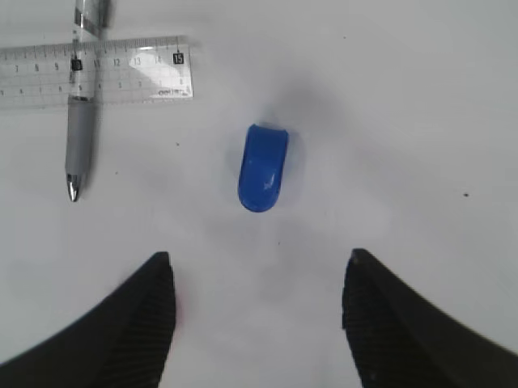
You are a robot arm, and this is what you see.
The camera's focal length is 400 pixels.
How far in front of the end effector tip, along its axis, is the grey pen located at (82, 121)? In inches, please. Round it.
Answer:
4in.
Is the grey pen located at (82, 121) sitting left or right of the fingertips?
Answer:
Left.
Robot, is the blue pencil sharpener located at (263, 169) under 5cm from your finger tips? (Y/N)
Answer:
N.
